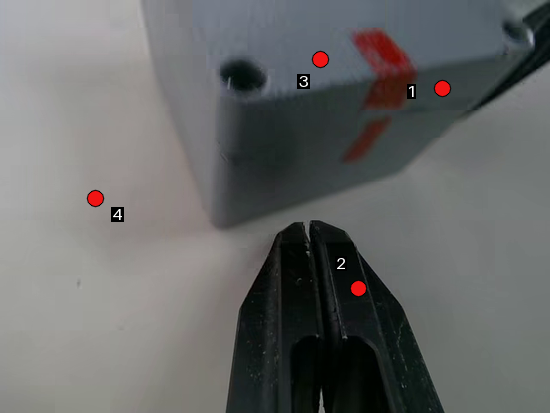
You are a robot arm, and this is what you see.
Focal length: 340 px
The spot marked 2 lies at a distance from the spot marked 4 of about 7.8 centimetres.
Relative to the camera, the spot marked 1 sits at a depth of 7.5 centimetres.
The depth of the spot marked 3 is 6.1 centimetres.
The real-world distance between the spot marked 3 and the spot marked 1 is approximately 3.3 centimetres.
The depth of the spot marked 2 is 6.6 centimetres.
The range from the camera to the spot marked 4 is 9.8 centimetres.
